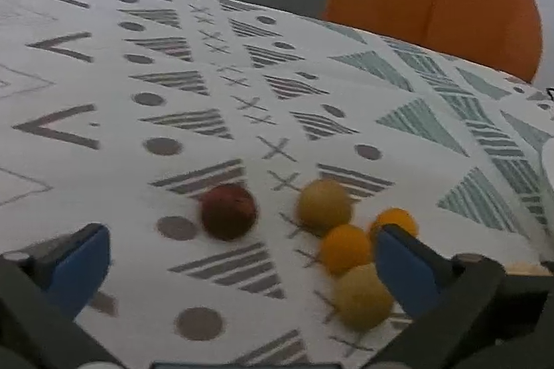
Could a parallel gripper set to 10mm close around the small dark brown-red fruit at [225, 209]? (Y/N) Answer: N
Find the distance between the small dark brown-red fruit at [225, 209] and the small yellow-green fruit at [362, 298]. Answer in a sentence. Answer: In the real scene, the small dark brown-red fruit at [225, 209] and the small yellow-green fruit at [362, 298] are separated by 69mm, point to point.
